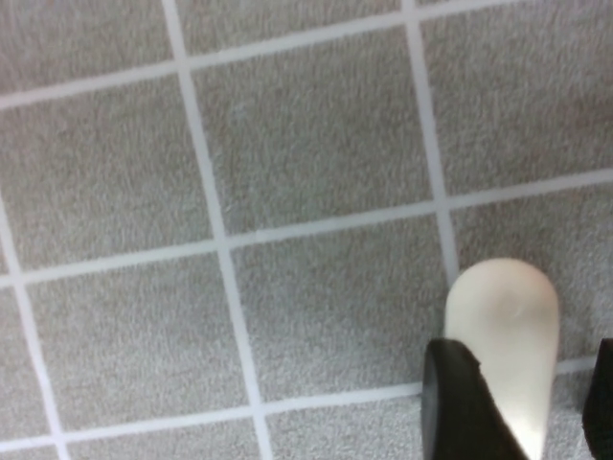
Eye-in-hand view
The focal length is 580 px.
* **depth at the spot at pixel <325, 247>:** 5.2 inches
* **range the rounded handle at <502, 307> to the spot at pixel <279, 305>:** 2.0 inches
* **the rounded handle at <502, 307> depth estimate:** 4.9 inches
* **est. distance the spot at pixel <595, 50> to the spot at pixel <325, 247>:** 2.8 inches
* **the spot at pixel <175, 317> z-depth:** 5.4 inches
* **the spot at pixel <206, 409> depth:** 5.5 inches
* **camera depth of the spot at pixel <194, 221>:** 5.3 inches
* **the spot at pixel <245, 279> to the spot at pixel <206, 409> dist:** 1.3 inches
